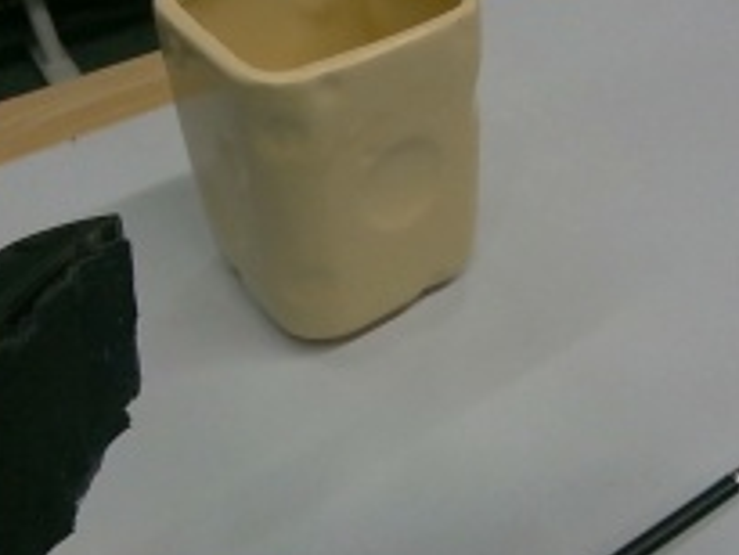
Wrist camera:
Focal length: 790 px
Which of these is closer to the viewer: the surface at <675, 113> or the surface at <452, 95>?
the surface at <452, 95>

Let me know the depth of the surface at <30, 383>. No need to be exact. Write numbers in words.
seven centimetres

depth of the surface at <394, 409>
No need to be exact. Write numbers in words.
twenty-six centimetres

